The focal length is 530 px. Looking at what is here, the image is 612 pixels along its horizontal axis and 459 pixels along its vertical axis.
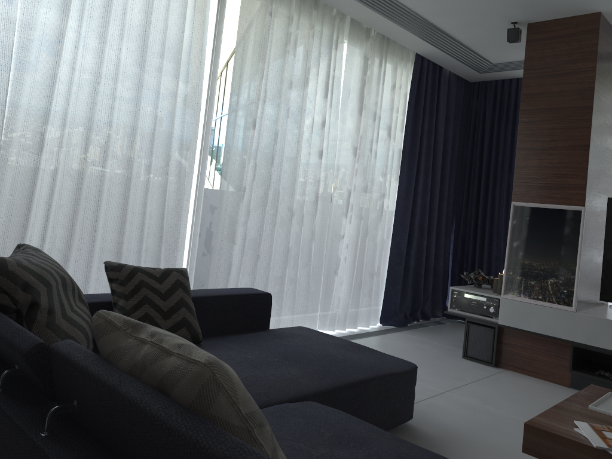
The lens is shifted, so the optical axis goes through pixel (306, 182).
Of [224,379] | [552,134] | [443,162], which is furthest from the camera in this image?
[443,162]

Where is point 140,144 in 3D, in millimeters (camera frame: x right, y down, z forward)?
(-972, -220, 3104)

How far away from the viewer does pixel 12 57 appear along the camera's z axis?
101 inches

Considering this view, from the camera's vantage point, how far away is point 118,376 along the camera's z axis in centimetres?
109

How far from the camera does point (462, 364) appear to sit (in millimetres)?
3805

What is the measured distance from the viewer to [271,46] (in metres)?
3.69

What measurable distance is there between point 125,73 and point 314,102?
149cm

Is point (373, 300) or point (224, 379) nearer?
point (224, 379)

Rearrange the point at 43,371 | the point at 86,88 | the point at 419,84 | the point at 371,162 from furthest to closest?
1. the point at 419,84
2. the point at 371,162
3. the point at 86,88
4. the point at 43,371

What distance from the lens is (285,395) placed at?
1.93 metres

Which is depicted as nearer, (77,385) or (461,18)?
(77,385)

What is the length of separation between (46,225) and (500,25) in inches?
136

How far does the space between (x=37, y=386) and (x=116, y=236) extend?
1693 mm

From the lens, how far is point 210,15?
3.50 metres

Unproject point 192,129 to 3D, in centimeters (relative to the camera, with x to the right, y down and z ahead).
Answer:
(-71, -33, 332)

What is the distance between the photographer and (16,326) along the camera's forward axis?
54.8 inches

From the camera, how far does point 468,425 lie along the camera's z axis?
2.65 metres

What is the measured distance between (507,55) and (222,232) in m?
3.06

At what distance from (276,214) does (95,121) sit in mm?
1426

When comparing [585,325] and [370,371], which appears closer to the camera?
[370,371]

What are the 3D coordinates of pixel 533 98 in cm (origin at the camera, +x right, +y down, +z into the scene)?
(167, -61, 387)

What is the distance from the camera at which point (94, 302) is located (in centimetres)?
224

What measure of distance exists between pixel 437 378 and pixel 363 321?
129 cm
